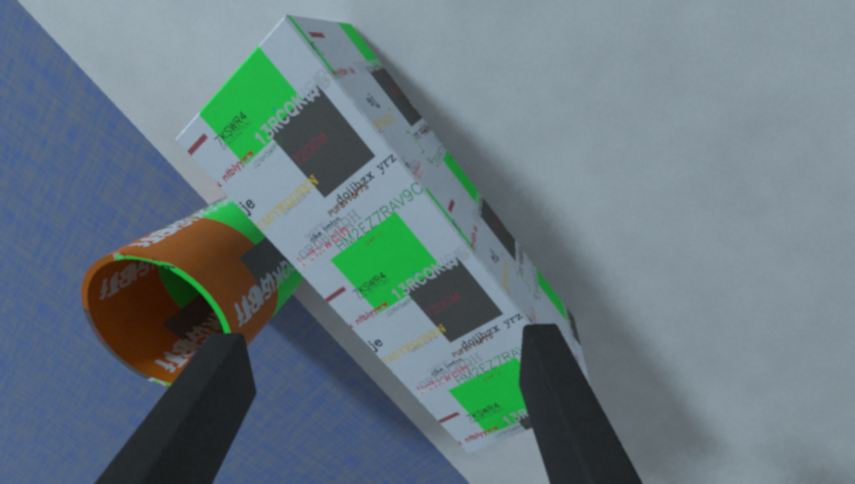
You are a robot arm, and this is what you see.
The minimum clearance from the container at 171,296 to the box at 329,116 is 3 cm.
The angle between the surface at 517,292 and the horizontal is 90 deg.
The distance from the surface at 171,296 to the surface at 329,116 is 14 cm.
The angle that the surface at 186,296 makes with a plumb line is 1 deg.
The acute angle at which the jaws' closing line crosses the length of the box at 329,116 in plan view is 52 deg.
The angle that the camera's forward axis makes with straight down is 26 deg.
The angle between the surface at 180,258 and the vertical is 1 deg.
